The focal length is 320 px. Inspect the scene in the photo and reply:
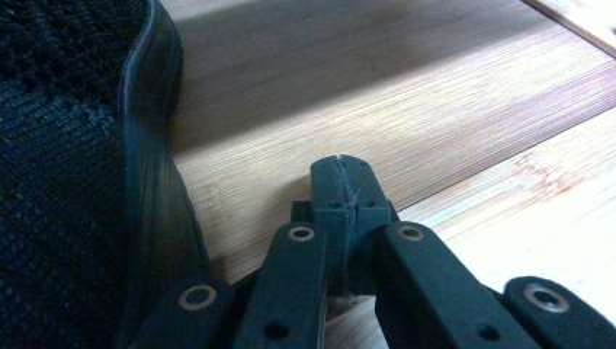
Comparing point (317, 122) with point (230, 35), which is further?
point (230, 35)

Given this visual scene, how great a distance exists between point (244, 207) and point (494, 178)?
0.10m

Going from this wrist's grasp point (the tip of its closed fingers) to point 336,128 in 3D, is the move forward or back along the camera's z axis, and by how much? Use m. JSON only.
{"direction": "forward", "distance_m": 0.022}

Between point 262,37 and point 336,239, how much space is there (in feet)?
0.43

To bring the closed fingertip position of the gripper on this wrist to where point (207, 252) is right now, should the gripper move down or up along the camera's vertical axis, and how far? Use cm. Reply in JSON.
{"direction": "down", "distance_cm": 1.9}

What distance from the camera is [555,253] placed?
108mm

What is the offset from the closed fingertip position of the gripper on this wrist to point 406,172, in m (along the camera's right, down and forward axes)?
(0.029, -0.008, 0.010)

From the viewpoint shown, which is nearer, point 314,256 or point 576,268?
point 314,256

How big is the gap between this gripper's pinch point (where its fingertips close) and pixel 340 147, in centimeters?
2.5

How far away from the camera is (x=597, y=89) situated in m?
0.14

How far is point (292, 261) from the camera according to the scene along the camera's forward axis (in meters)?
0.06

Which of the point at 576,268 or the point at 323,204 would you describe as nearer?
the point at 323,204

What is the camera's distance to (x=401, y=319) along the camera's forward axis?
0.06 m

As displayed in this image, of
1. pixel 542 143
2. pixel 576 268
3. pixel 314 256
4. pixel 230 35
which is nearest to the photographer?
pixel 314 256

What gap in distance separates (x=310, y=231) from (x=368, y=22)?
5.69 inches

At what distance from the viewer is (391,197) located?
0.12 m

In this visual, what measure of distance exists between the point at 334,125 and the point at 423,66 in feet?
0.19

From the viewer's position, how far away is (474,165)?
12.4cm

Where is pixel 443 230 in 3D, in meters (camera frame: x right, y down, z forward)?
(0.048, 0.020, 0.111)

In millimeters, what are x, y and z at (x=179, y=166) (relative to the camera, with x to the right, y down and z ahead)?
(-52, -3, 126)

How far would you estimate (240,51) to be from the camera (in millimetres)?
163

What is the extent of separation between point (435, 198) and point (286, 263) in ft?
0.25

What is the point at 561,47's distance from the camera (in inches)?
6.29

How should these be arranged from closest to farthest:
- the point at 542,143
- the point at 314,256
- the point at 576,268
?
the point at 314,256 → the point at 576,268 → the point at 542,143

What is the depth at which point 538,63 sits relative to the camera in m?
0.15

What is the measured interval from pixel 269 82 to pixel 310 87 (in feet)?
0.07

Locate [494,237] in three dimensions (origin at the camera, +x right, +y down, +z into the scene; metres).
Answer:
(0.066, 0.022, 0.110)
